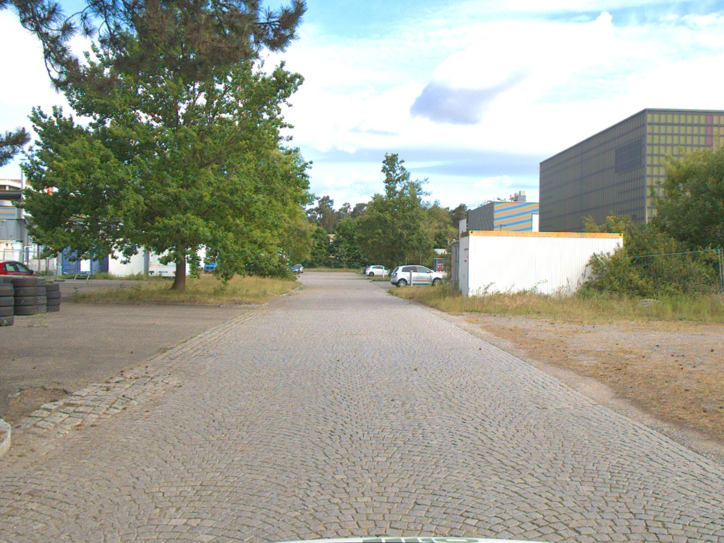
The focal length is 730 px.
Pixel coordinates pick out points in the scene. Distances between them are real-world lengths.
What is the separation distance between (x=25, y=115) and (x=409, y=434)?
84.8ft

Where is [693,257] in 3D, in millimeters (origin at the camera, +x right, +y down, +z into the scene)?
(13406, -546, 29163)

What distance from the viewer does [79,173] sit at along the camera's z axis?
24.5 m

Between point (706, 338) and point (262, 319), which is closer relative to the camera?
point (706, 338)

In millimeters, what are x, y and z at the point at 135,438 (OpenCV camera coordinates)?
(-2023, 1420, 6598)

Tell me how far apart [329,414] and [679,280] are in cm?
2321

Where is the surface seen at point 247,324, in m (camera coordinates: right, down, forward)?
(-3.08, 1.35, 19.77)

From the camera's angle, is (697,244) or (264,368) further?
(697,244)

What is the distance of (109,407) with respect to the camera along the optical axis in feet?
25.5

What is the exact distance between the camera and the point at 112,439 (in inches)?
260

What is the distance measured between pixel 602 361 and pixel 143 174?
18.8 meters

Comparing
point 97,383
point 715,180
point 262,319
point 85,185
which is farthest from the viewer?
point 715,180

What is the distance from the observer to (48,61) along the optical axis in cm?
817

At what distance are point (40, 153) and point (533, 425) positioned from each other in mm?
26474

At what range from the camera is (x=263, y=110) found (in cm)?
2890

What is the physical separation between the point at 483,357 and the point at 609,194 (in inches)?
1547

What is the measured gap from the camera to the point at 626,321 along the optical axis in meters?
20.3

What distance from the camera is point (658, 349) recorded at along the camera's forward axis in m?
13.8

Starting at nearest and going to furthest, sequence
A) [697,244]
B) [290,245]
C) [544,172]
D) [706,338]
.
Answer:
[706,338], [697,244], [290,245], [544,172]

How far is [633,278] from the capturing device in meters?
28.5

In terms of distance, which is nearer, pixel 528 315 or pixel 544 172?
pixel 528 315

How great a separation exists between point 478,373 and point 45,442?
233 inches

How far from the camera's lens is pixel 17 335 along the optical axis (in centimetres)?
1483
